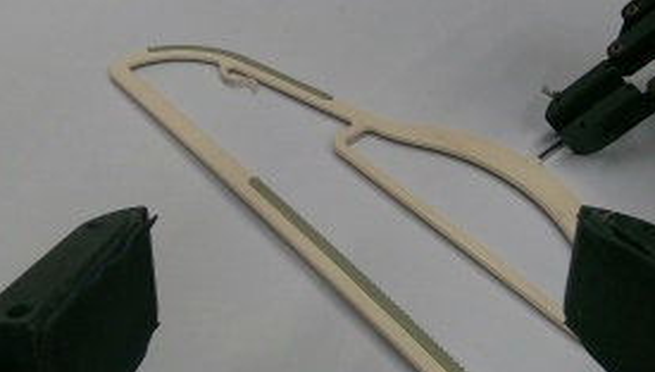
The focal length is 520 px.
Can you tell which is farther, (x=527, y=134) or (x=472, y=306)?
(x=527, y=134)

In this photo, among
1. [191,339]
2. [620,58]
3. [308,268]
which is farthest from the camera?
[620,58]

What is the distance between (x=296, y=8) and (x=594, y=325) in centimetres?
32.3

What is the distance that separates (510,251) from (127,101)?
21.1 centimetres

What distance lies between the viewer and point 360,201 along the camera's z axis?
0.241m

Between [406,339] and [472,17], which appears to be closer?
[406,339]

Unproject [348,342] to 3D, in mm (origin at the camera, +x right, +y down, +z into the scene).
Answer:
(8, 58, 189)

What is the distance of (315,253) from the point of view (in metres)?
0.213

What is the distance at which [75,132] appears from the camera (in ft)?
0.857

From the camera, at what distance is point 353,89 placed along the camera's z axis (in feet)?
0.997

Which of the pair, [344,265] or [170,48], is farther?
[170,48]

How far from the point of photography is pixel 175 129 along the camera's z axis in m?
0.263

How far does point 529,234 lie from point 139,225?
0.190m

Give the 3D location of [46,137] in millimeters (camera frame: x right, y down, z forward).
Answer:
(-143, -25, 257)

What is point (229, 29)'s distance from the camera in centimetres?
34.4

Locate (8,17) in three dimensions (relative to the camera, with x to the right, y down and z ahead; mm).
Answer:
(-212, -112, 337)

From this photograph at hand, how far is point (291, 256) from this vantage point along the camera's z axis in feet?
0.707

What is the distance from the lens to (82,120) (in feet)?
0.882

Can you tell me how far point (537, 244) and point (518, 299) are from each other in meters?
0.033

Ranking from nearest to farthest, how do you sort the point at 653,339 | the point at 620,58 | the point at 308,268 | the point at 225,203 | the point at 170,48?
the point at 653,339, the point at 308,268, the point at 225,203, the point at 620,58, the point at 170,48

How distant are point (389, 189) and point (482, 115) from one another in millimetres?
87

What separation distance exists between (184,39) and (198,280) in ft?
0.616

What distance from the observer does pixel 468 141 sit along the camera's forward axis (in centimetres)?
27.1
